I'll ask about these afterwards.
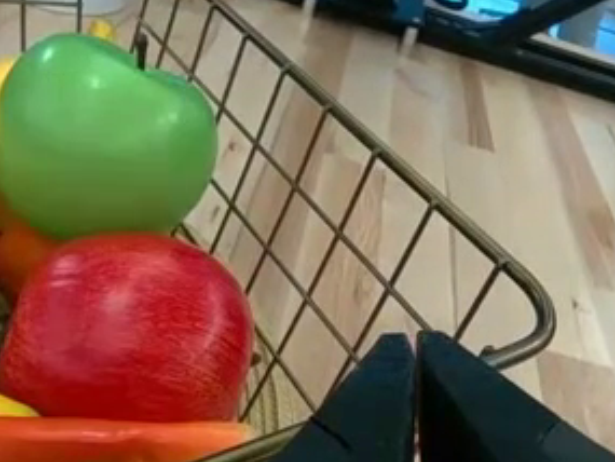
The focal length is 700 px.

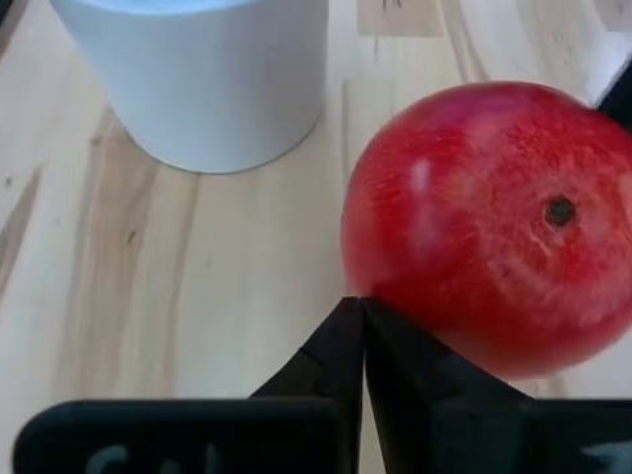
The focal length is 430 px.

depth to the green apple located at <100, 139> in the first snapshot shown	235 millimeters
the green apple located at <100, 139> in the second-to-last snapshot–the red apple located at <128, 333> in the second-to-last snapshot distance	70 millimeters
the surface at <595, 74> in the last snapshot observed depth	212 millimeters
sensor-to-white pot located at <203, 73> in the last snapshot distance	133 millimeters
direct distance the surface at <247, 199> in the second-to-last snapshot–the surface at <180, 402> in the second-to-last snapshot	198 millimeters
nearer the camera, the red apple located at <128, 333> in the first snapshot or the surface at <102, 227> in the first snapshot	The red apple located at <128, 333> in the first snapshot
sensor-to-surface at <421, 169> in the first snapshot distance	472 millimeters
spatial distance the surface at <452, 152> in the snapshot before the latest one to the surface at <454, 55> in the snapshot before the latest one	215 millimeters
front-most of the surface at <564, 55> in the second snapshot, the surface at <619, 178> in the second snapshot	The surface at <619, 178> in the second snapshot
